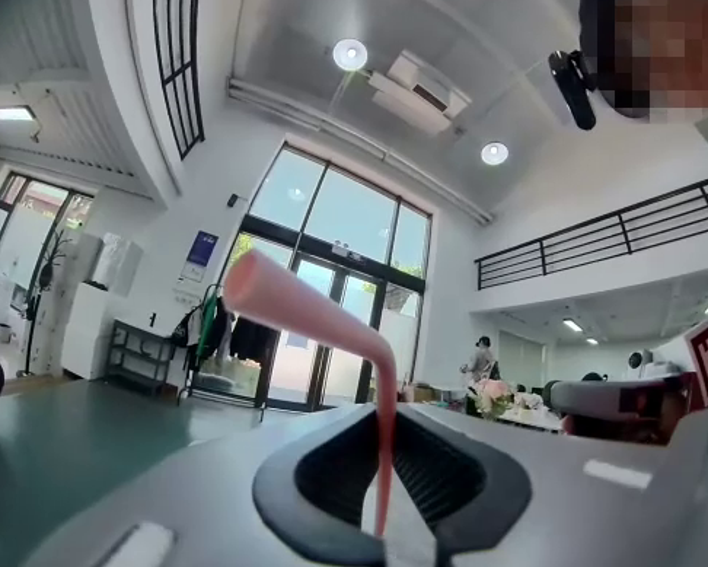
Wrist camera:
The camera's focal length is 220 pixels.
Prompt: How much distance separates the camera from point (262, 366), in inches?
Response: 113.0 in

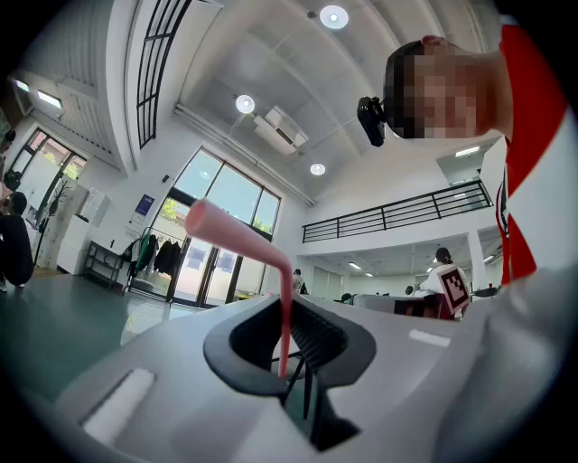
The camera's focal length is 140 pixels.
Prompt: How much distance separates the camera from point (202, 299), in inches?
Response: 117.1 in

